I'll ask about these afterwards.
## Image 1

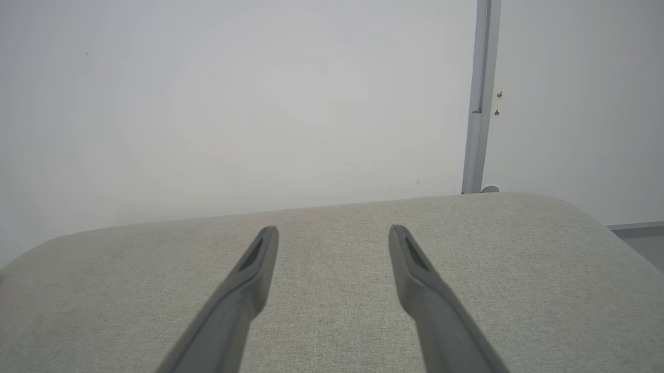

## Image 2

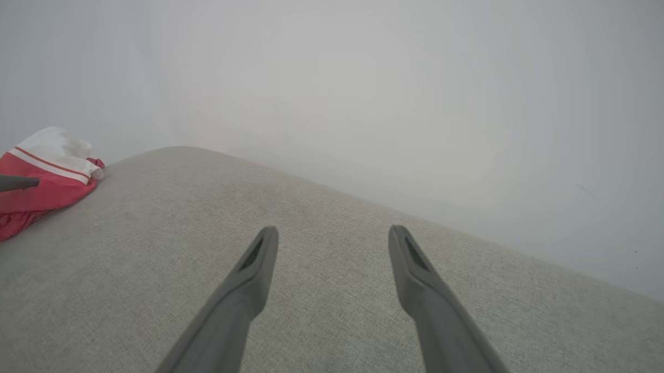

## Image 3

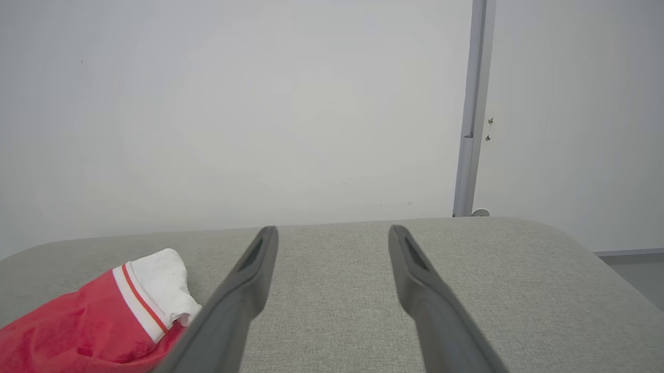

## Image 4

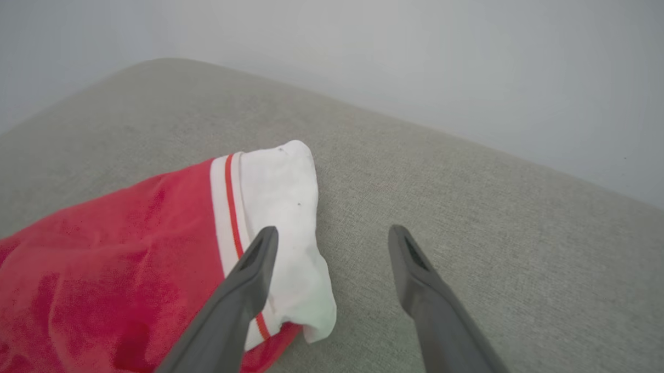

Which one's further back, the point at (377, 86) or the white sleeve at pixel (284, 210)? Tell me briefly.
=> The point at (377, 86) is farther.
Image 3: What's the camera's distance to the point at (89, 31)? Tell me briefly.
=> It's roughly 52.2 cm from the lens.
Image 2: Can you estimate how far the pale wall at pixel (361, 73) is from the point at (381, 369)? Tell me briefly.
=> Just about 38.5 cm.
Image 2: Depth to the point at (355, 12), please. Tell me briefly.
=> About 38.5 cm from the camera.
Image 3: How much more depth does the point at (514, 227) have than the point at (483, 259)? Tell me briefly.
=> 8.5 cm farther.
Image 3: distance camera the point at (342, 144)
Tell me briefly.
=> Looks like 60.0 cm.
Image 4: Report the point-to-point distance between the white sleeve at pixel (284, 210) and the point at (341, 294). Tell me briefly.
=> I'd say 7.6 cm.
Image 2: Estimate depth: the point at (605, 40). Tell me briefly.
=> Close to 26.8 cm.
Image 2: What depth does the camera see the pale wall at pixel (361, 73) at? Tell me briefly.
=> 42.3 cm or so.
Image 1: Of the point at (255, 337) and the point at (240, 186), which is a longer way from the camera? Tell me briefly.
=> That would be the point at (240, 186).
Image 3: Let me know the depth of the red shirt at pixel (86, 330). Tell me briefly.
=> Depth: 22.4 cm.
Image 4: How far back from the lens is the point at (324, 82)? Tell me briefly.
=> Close to 53.8 cm.
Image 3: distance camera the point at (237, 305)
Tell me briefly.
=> 7.9 cm from the camera.
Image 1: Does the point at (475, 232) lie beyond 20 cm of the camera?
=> Yes
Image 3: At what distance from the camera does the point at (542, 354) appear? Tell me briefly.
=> The point at (542, 354) sits about 24.1 cm away.
